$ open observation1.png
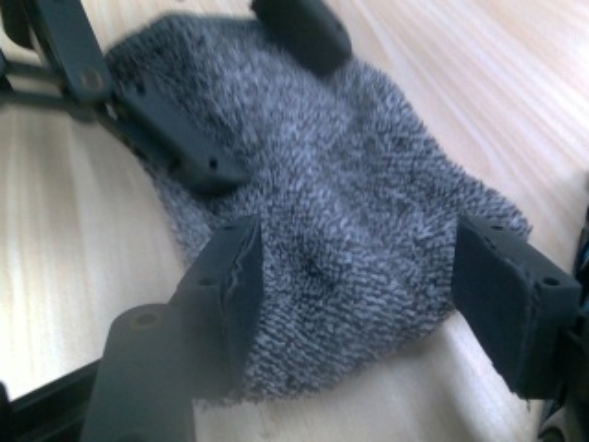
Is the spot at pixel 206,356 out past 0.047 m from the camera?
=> yes
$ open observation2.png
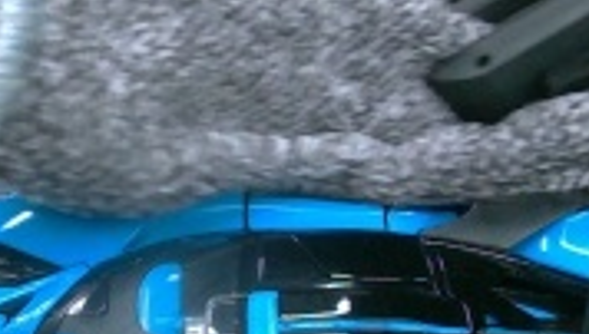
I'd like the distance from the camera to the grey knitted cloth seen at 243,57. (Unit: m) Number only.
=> 0.120
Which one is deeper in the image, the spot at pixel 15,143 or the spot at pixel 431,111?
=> spot at pixel 431,111
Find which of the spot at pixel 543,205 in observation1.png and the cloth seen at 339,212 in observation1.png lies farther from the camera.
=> spot at pixel 543,205 in observation1.png
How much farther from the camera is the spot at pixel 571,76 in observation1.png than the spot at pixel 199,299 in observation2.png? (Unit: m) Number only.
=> 0.066
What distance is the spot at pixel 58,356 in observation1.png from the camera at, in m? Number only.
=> 0.136
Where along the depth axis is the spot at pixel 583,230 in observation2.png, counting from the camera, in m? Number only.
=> 0.124
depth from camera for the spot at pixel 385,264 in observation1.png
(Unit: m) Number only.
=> 0.099
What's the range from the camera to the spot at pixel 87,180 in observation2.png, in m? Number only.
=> 0.104
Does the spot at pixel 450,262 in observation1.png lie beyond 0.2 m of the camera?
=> no
